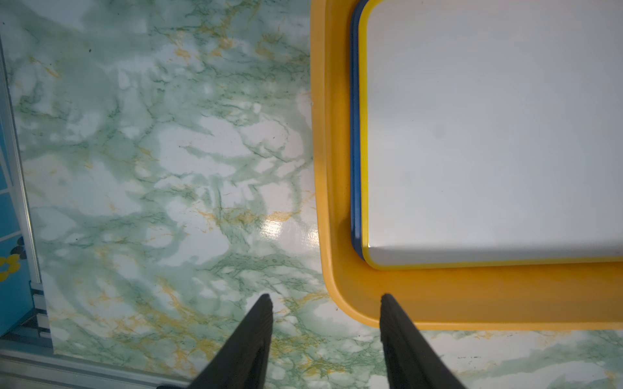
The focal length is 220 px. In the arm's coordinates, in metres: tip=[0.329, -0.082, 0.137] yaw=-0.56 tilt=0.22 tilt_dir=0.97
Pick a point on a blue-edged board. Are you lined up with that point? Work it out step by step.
Blue-edged board: pixel (355, 135)
Going straight down, the gripper lands at: (321, 239)
Offset right in the picture ≈ 0.028 m
Offset up in the picture ≈ 0.064 m
Picture right, in the arm's axes = (cos(yaw), sin(yaw)) = (cos(-0.56), sin(-0.56)) = (0.847, -0.531)
Picture up, in the arm's axes = (-sin(yaw), cos(yaw)) = (0.531, 0.847)
Move = offset right * picture right + offset up * picture up = 0.028 * (0.847, -0.531) + 0.064 * (0.531, 0.847) = (0.058, 0.039) m
Goal = tip + move = (0.329, -0.082) + (0.058, 0.039) = (0.387, -0.043) m
Distance to move = sqrt(0.058^2 + 0.039^2) = 0.070 m
Lined up (within 0.02 m)? 0.070 >= 0.02, so no
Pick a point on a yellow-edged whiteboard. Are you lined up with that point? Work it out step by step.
Yellow-edged whiteboard: pixel (488, 135)
Going straight down, the gripper lands at: (321, 239)
Offset right in the picture ≈ 0.133 m
Offset up in the picture ≈ 0.063 m
Picture right, in the arm's axes = (cos(yaw), sin(yaw)) = (cos(-0.56), sin(-0.56)) = (0.847, -0.531)
Picture up, in the arm's axes = (-sin(yaw), cos(yaw)) = (0.531, 0.847)
Move = offset right * picture right + offset up * picture up = 0.133 * (0.847, -0.531) + 0.063 * (0.531, 0.847) = (0.146, -0.017) m
Goal = tip + move = (0.329, -0.082) + (0.146, -0.017) = (0.475, -0.099) m
Distance to move = sqrt(0.146^2 + (-0.017)^2) = 0.147 m
Lined up (within 0.02 m)? 0.147 >= 0.02, so no
